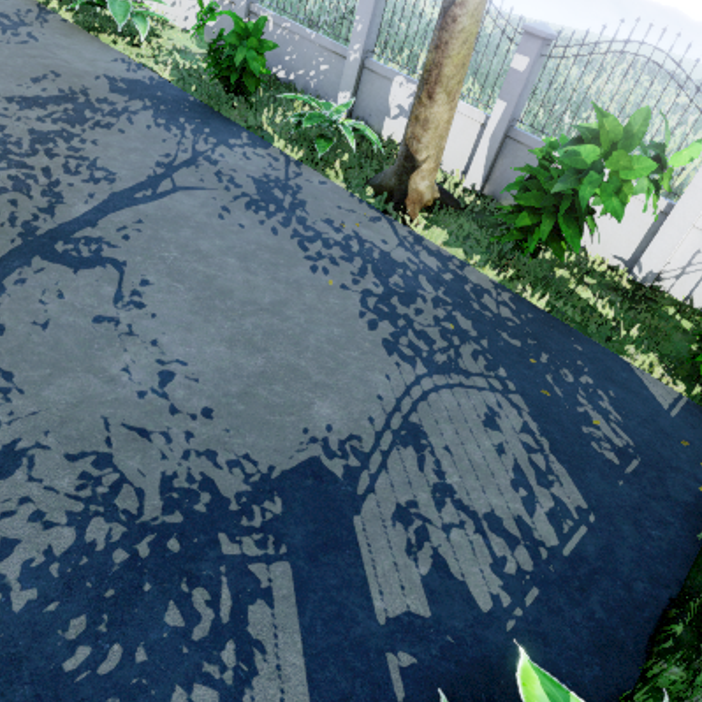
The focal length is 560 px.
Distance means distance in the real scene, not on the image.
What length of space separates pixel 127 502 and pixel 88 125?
6.88m

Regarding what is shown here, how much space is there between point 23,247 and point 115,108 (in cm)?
473

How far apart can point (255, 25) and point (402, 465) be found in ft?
26.5

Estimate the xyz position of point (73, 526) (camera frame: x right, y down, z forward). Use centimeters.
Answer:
(-171, 108, 328)

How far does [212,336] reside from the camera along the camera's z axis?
5.23m

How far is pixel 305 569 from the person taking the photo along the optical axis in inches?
137

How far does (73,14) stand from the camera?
1353cm

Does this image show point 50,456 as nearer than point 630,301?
Yes

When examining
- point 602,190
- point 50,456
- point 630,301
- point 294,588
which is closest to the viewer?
point 294,588

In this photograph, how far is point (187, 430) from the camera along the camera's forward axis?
13.8ft

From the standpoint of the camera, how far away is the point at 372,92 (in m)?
11.6

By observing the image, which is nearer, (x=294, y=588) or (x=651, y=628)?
(x=294, y=588)

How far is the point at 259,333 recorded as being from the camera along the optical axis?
216 inches

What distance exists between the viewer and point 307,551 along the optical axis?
11.8 ft

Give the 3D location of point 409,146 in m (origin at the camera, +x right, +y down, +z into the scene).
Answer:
(0.83, -2.91, 8.81)

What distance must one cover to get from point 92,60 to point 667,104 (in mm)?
20838

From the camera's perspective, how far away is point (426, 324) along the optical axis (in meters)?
6.50

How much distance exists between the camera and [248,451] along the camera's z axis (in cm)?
419

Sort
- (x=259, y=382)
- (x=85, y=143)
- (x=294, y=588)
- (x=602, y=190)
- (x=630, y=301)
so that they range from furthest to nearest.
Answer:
(x=630, y=301) → (x=85, y=143) → (x=602, y=190) → (x=259, y=382) → (x=294, y=588)

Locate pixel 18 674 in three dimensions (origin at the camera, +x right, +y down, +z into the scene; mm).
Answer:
(-1653, 1604, 2538)

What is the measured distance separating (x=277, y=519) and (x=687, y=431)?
15.8 ft

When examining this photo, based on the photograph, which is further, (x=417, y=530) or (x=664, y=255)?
(x=664, y=255)

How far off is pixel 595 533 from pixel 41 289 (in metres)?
5.23
